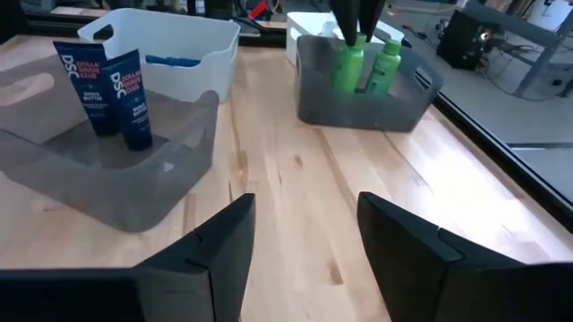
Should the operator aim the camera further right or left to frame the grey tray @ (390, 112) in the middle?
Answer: Right
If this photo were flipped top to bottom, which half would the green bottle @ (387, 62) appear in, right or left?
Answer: Right
